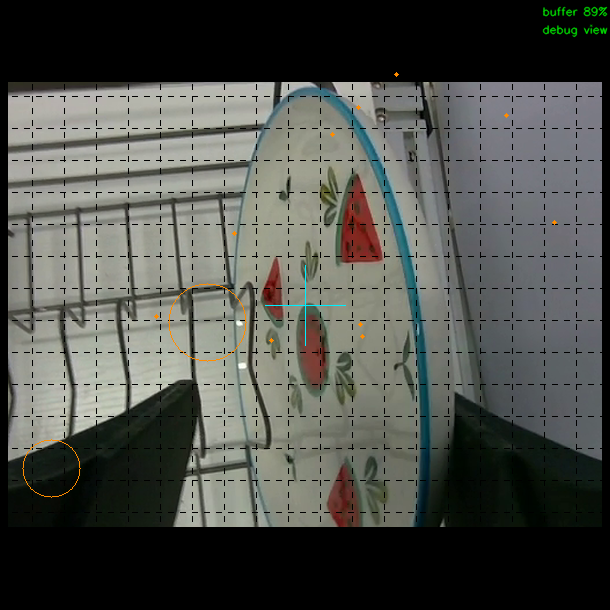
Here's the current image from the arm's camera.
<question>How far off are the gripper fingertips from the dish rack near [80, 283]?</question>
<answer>about 21.6 cm</answer>
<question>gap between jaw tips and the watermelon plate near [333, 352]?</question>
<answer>about 3.0 cm</answer>
